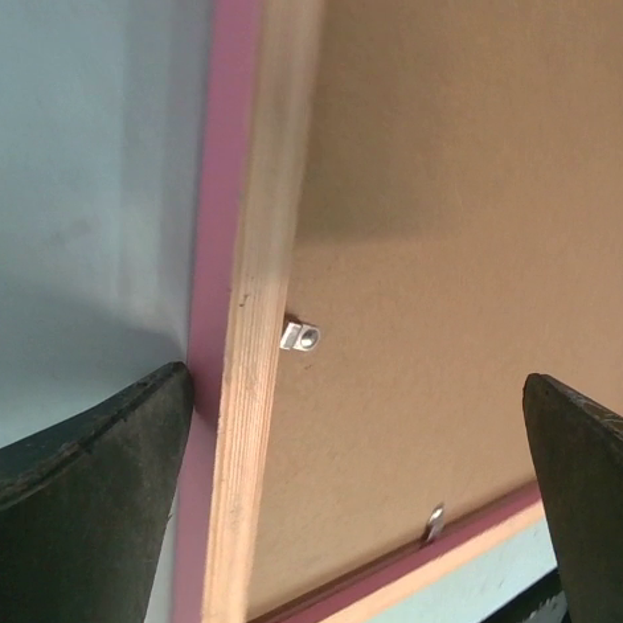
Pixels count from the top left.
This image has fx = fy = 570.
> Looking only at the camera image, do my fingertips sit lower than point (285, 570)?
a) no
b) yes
a) no
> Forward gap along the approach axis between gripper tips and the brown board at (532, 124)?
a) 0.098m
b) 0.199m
a) 0.098m
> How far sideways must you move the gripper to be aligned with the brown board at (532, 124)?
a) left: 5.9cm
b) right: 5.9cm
b) right: 5.9cm
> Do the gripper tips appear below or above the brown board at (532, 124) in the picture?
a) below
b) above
a) below
